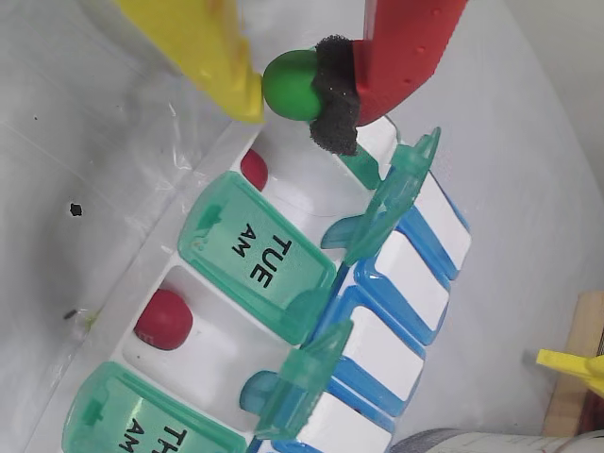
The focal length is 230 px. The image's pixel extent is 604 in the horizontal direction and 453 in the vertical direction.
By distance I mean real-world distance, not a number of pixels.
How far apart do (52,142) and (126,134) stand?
0.035 metres

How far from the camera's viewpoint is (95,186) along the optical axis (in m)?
0.129

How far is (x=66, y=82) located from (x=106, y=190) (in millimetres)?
61

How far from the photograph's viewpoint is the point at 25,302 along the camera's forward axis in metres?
0.117

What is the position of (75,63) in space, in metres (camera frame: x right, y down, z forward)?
(-0.121, -0.090, 0.125)

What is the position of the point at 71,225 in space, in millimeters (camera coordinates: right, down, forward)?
(-121, -1, 125)

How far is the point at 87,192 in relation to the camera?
0.419 feet

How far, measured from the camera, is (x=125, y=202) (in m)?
0.134

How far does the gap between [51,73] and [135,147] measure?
0.177 feet

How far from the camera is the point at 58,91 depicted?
12.2 centimetres

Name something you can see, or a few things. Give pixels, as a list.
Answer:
- TUE lid (257, 252)
- red ball (253, 168)

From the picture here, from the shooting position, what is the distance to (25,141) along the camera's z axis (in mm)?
117

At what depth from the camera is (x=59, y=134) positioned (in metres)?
0.123

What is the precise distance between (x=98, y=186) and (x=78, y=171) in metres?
0.012

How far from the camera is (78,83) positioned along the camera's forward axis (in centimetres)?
12.6
